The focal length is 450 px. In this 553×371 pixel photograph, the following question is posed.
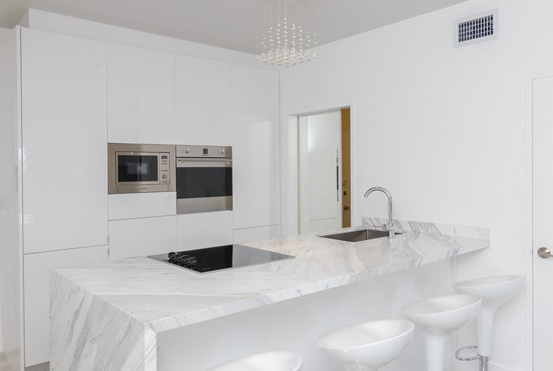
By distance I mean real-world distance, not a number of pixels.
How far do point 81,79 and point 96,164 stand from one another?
2.07ft

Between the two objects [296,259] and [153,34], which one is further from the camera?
[153,34]

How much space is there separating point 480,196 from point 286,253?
1566 mm

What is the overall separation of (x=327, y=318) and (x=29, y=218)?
2.11m

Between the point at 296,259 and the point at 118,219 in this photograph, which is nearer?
the point at 296,259

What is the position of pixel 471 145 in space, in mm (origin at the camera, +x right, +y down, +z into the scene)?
(1367, -288, 3289)

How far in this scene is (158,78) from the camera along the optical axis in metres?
3.65

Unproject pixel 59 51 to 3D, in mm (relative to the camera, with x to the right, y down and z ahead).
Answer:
(-1558, -964, 3113)

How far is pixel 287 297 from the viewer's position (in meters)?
1.81

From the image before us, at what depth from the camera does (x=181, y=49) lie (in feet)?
13.2

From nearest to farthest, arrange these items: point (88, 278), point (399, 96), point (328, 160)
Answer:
point (88, 278), point (399, 96), point (328, 160)

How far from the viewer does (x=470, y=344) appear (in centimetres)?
334

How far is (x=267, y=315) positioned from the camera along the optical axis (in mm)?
2113

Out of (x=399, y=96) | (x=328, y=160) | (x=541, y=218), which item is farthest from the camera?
(x=328, y=160)

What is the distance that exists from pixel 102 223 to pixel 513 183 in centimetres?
291

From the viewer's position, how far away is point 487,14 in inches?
124

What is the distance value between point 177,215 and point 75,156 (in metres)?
0.99

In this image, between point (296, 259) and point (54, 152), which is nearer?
point (296, 259)

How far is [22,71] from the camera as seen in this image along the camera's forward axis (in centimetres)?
296

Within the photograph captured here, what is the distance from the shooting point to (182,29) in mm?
3693

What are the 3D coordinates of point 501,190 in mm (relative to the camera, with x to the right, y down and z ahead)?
(1494, 30, 3150)

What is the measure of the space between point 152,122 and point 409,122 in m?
2.06

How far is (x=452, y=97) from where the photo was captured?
3.38 meters
